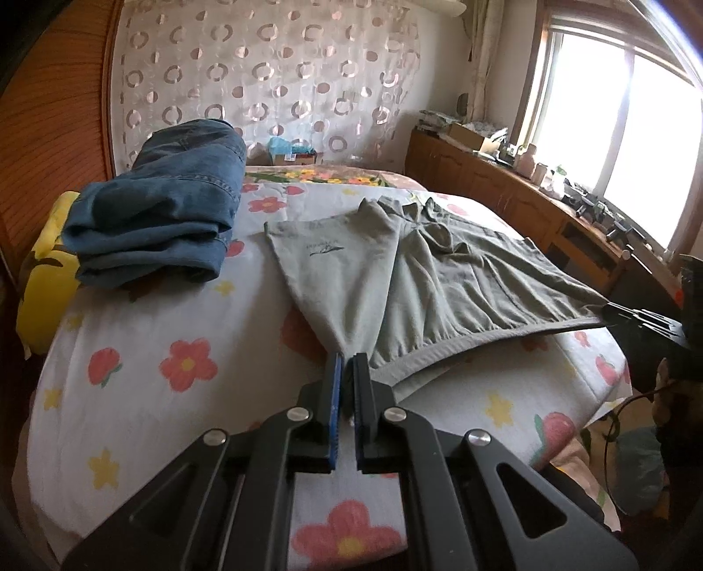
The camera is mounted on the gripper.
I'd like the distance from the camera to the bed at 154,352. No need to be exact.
160 mm
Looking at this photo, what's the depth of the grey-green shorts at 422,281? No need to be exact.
249 mm
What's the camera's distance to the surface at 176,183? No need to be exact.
191 mm
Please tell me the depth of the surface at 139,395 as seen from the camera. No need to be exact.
132 mm
